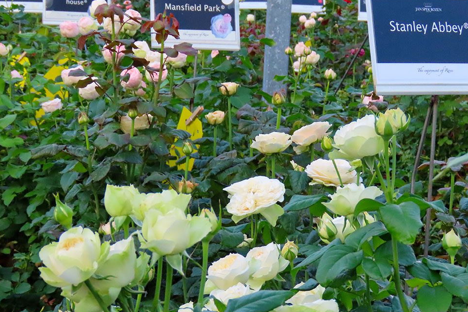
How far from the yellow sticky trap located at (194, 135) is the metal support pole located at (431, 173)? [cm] Approx. 85 cm
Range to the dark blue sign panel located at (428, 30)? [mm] Approx. 2083 mm
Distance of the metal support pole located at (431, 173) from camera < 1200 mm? No
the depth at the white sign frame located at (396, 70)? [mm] Approx. 2054 mm
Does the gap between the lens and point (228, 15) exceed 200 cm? Yes
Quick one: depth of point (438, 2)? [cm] Approx. 209 cm
